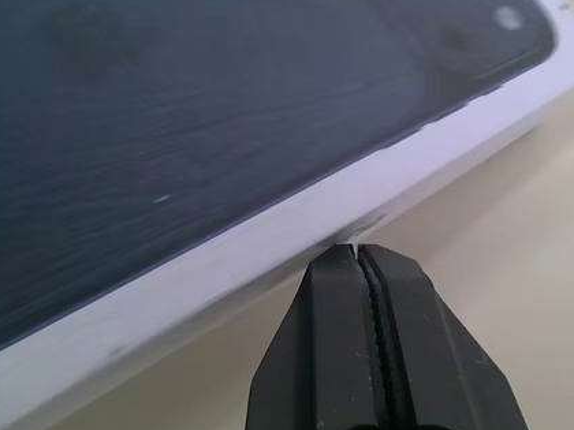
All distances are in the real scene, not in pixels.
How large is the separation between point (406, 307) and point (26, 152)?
2.42 inches

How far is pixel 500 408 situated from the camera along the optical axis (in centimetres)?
6.1

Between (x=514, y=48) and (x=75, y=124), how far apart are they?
0.312ft

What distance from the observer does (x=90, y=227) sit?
0.08 m

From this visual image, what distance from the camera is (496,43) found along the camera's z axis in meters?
0.12

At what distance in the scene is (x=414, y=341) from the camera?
6.6 centimetres

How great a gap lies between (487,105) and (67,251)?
0.09 metres

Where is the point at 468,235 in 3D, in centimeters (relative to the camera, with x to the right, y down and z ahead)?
(5.1, 0.6, 15.0)

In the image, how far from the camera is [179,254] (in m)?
0.08

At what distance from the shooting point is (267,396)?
64 millimetres

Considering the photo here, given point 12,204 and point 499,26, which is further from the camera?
point 499,26

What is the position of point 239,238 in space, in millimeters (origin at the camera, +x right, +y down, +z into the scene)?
(-7, 4, 86)

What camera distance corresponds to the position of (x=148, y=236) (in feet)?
0.27

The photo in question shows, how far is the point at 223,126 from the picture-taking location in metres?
0.09

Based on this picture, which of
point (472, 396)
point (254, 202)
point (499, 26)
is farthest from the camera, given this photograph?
point (499, 26)

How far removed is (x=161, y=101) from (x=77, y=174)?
1.9 centimetres

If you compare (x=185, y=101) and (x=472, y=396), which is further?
(x=185, y=101)

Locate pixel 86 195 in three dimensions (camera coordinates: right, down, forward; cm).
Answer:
(-3.0, -0.3, 8.3)

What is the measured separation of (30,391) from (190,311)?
0.077 ft

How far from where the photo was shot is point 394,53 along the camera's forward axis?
109 millimetres

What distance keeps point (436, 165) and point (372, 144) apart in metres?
0.01

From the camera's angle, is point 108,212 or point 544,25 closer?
point 108,212

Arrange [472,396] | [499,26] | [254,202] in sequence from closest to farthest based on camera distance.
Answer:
[472,396] → [254,202] → [499,26]
